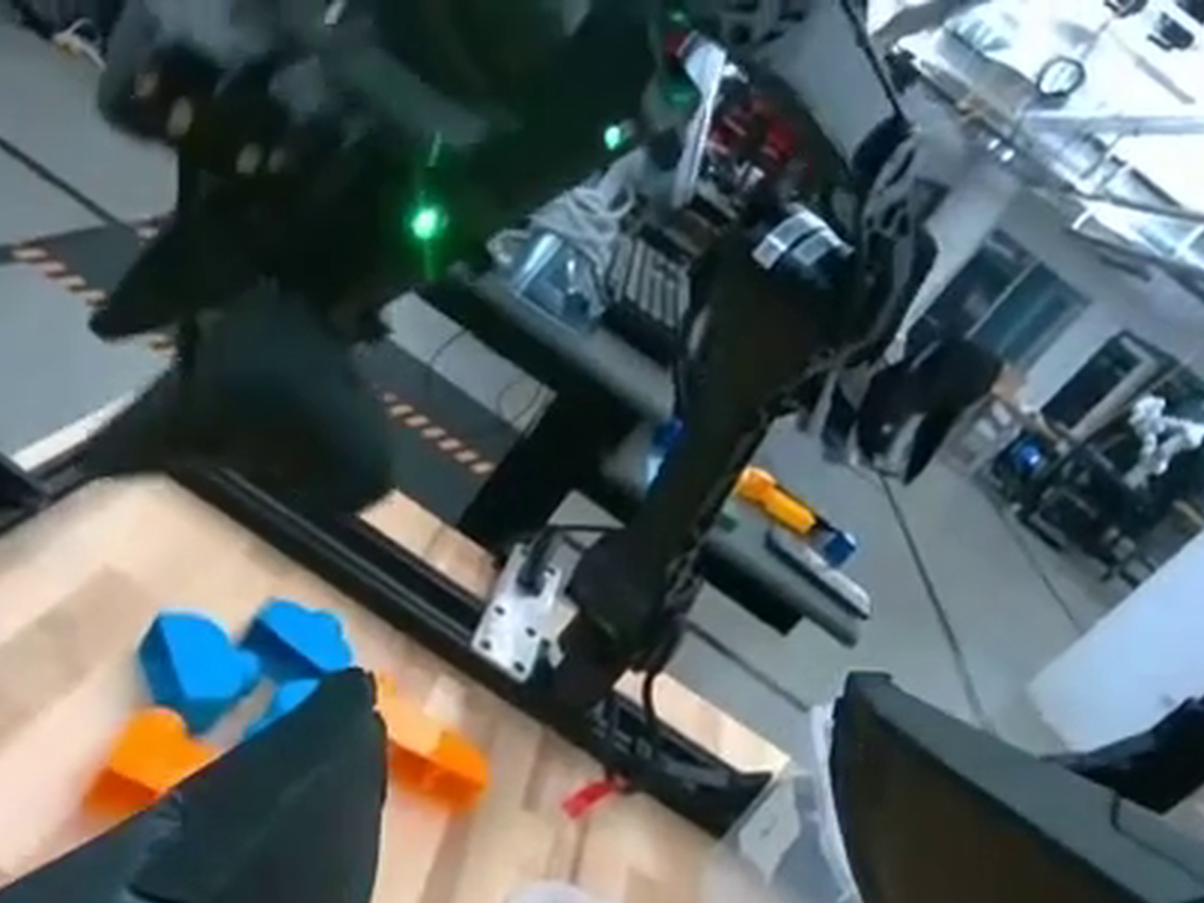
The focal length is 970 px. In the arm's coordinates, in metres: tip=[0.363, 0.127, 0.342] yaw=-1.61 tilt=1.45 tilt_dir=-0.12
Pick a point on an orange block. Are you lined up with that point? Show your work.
Orange block: at (162, 755)
Where the gripper would land if lowered vertically: below the picture
Error right in the picture ≈ -0.032 m
Error up in the picture ≈ 0.283 m
Picture right, in the arm's axes = (cos(yaw), sin(yaw)) = (cos(-1.61), sin(-1.61)) = (-0.039, -0.999)
Picture up, in the arm's axes = (-sin(yaw), cos(yaw)) = (0.999, -0.039)
Move = error right * picture right + error up * picture up = -0.032 * (-0.039, -0.999) + 0.283 * (0.999, -0.039) = (0.284, 0.021) m
Target = tip + move = (0.363, 0.127) + (0.284, 0.021) = (0.647, 0.148) m
Distance to move = sqrt(0.284^2 + 0.021^2) = 0.285 m
Lined up (within 0.02 m)? 0.285 >= 0.02, so no
